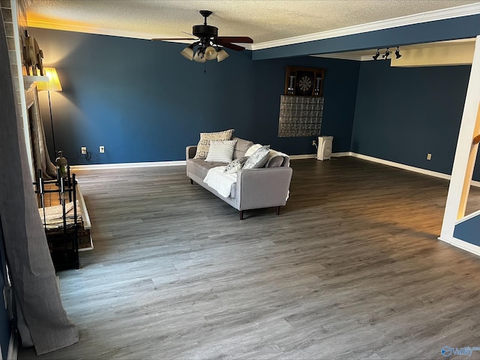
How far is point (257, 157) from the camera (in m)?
4.262
